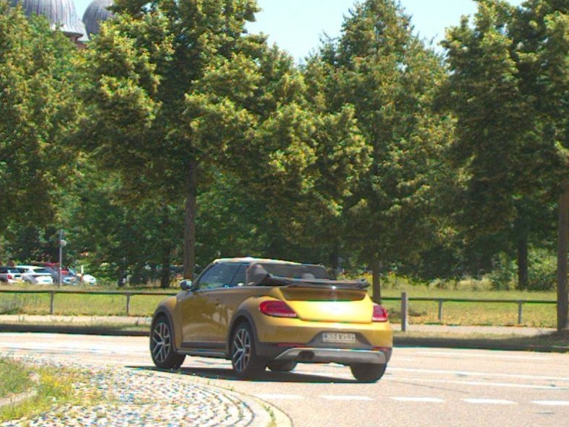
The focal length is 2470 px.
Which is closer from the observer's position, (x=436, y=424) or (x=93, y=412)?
(x=93, y=412)

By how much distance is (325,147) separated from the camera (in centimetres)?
5666

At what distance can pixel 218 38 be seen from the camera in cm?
5765

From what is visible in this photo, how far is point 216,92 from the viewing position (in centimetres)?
5616

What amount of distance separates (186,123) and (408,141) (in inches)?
344

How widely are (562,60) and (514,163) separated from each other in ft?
7.86

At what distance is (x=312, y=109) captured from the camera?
56.6 metres

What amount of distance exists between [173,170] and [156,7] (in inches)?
166

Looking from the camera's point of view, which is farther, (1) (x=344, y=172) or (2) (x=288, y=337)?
(1) (x=344, y=172)

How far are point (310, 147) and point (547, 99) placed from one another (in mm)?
8162

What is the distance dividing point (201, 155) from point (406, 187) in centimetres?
682

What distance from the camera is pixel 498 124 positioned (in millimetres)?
51994

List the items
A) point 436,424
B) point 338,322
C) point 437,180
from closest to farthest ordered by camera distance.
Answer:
point 436,424 → point 338,322 → point 437,180

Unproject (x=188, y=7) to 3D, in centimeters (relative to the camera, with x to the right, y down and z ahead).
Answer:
(-235, -498, 6035)

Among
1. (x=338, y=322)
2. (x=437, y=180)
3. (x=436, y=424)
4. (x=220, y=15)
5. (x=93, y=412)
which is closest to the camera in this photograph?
(x=93, y=412)

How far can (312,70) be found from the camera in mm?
58495

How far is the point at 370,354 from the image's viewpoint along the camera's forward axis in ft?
92.5

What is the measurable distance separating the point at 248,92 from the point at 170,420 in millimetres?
37646

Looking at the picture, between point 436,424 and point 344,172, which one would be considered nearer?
point 436,424

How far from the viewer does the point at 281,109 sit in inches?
2303

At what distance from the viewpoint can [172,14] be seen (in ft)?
187

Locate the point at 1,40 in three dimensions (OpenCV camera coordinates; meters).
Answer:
(-7.97, -4.83, 69.53)

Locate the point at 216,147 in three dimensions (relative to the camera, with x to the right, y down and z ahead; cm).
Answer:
(-159, -154, 5819)
